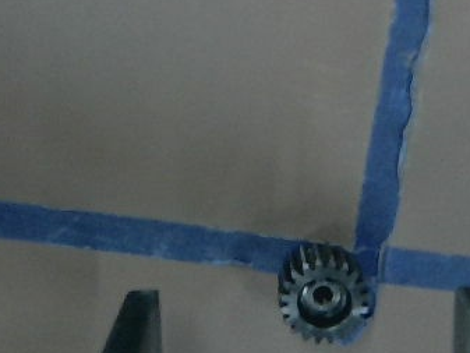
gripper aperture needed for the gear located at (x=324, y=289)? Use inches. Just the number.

1

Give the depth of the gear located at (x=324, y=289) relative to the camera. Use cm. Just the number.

16

